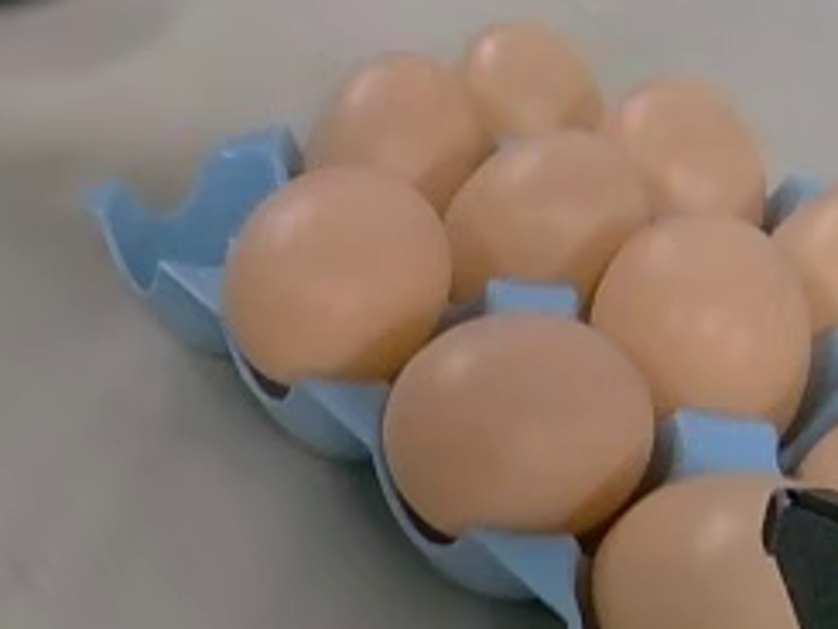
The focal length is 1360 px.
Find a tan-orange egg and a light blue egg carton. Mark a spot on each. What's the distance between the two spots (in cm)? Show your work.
Tan-orange egg: at (702, 299), depth: about 25.9 cm
Light blue egg carton: at (477, 562), depth: about 23.8 cm
Gap in the image plane: about 6.8 cm
Depth gap = 25.9 - 23.8 = 2.1 cm
Total distance = sqrt(gap in the image plane^2 + depth gap^2) = sqrt(6.8^2 + 2.1^2) = 7.1 cm
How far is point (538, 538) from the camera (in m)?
0.228
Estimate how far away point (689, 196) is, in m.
0.307
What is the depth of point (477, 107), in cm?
33.6
